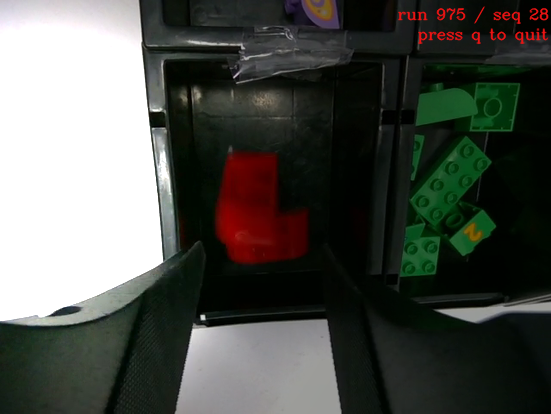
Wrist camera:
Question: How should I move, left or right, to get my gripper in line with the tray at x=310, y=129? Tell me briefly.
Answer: From what I can see, right.

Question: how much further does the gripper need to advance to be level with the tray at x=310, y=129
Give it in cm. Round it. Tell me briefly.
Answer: Estimated 11 cm.

